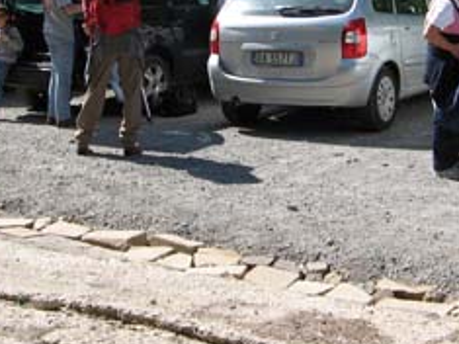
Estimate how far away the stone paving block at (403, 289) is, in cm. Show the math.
Opposite edges: (374, 288), (441, 298)
Actual size ~ 38.2 cm
Apparent size = sqrt((441 - 374)**2 + (298 - 288)**2) = 68 px
Focal length ~ 1050 px
Depth = focal length * actual size / apparent size = 1050 * 38.2 / 68 = 589.9 cm
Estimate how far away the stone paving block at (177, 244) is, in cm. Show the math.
Opposite edges: (148, 236), (198, 249)
Actual size ~ 33.4 cm
Apparent size = sqrt((198 - 148)**2 + (249 - 236)**2) = 52 px
Depth = focal length * actual size / apparent size = 1050 * 33.4 / 52 = 674.4 cm
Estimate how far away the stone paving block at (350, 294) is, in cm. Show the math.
Opposite edges: (330, 290), (374, 299)
Actual size ~ 25.0 cm
Apparent size = sqrt((374 - 330)**2 + (299 - 290)**2) = 45 px
Depth = focal length * actual size / apparent size = 1050 * 25.0 / 45 = 583.3 cm
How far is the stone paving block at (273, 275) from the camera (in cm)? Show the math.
Opposite edges: (246, 273), (294, 281)
Actual size ~ 28.5 cm
Apparent size = sqrt((294 - 246)**2 + (281 - 273)**2) = 49 px
Depth = focal length * actual size / apparent size = 1050 * 28.5 / 49 = 610.7 cm
